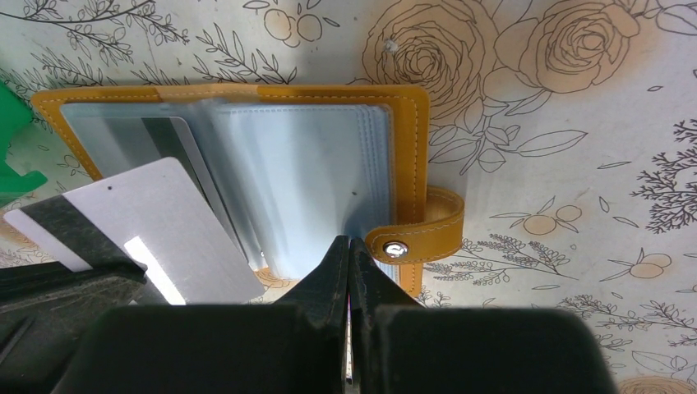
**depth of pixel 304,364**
40 mm

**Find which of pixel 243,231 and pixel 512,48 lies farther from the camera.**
pixel 243,231

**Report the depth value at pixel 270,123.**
124 mm

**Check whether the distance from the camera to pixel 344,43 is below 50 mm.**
no

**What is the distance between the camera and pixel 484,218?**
142 mm

